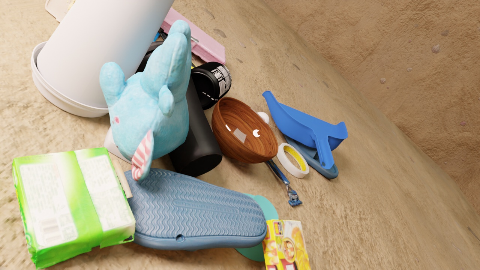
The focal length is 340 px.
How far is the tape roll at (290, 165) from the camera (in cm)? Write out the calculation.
Edge pixels: (278, 145), (305, 175)
True size across the view ≈ 9.6 cm
Size in pixels = √((305 - 278)² + (175 - 145)²) = 40 px
Distance = focal length · true size / size in pixels = 340 · 9.6 / 40 = 81.6 cm
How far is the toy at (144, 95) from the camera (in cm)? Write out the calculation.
Edge pixels: (181, 20), (137, 180)
True size across the view ≈ 19.6 cm
Size in pixels = √((181 - 137)² + (180 - 20)²) = 166 px
Distance = focal length · true size / size in pixels = 340 · 19.6 / 166 = 40.1 cm
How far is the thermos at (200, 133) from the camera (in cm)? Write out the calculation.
Edge pixels: (151, 43), (203, 174)
True size across the view ≈ 22.5 cm
Size in pixels = √((203 - 151)² + (174 - 43)²) = 141 px
Distance = focal length · true size / size in pixels = 340 · 22.5 / 141 = 54.3 cm
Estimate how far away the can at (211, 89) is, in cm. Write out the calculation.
Edge pixels: (199, 65), (213, 105)
True size across the view ≈ 8.6 cm
Size in pixels = √((213 - 199)² + (105 - 65)²) = 42 px
Distance = focal length · true size / size in pixels = 340 · 8.6 / 42 = 69.6 cm
